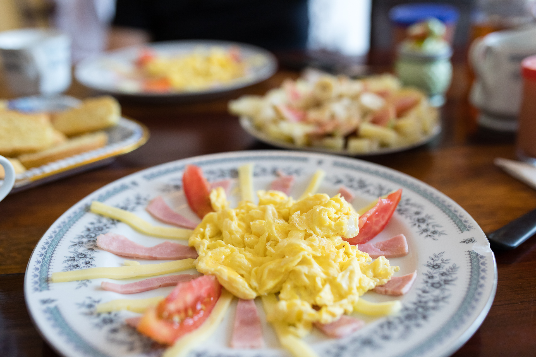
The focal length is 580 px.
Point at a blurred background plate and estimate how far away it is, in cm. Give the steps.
Pixel: (124, 64)
Edge pixels: (74, 75), (275, 65)
Size in pixels = √((275 − 74)² + (75 − 65)²) = 201 px
True size ≈ 25.3 cm
Depth = focal length × true size / size in pixels = 580 × 25.3 / 201 = 73.0 cm
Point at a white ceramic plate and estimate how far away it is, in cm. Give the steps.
Pixel: (289, 145)
Edge pixels: (242, 128), (430, 140)
Size in pixels = √((430 − 242)² + (140 − 128)²) = 188 px
True size ≈ 16.9 cm
Depth = focal length × true size / size in pixels = 580 × 16.9 / 188 = 52.1 cm
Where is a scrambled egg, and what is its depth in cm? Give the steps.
Pixel: (288, 255)
Edge pixels: (196, 227), (385, 282)
Size in pixels = √((385 − 196)² + (282 − 227)²) = 197 px
True size ≈ 11.7 cm
Depth = focal length × true size / size in pixels = 580 × 11.7 / 197 = 34.4 cm
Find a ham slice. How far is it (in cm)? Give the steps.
Pixel: (143, 251)
Edge pixels: (97, 242), (196, 255)
Size in pixels = √((196 − 97)² + (255 − 242)²) = 100 px
True size ≈ 6.5 cm
Depth = focal length × true size / size in pixels = 580 × 6.5 / 100 = 37.7 cm
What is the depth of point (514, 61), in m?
0.540
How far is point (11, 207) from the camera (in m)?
0.448
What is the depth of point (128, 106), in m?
0.664
